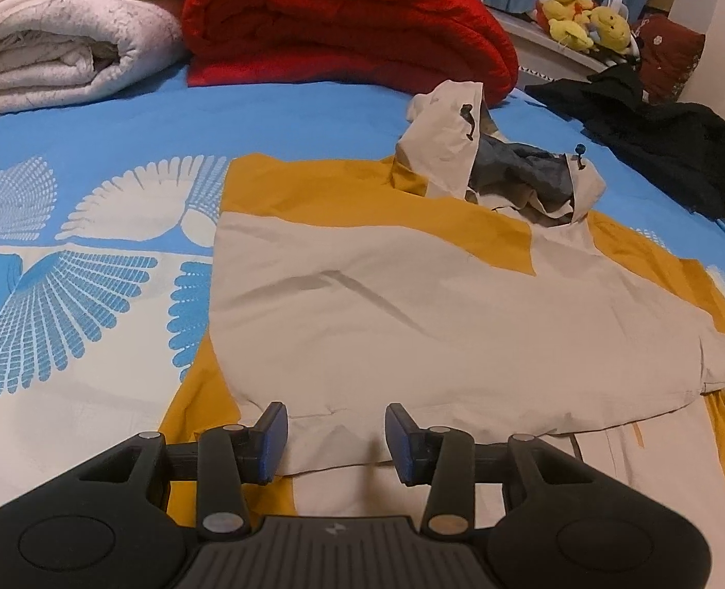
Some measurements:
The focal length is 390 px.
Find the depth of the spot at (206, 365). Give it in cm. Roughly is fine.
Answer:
22cm or so.
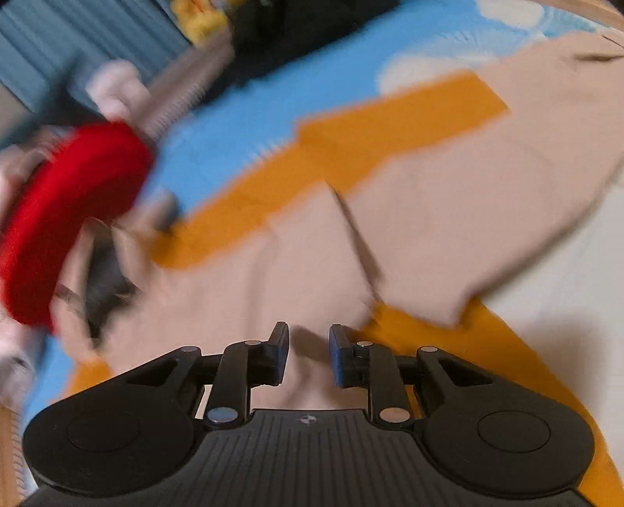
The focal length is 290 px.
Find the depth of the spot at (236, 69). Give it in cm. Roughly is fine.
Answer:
64cm or so.
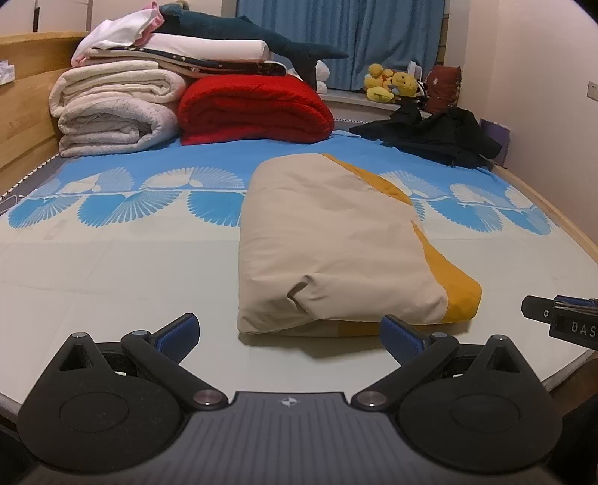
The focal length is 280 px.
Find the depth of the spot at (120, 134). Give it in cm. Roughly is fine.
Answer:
84cm or so.
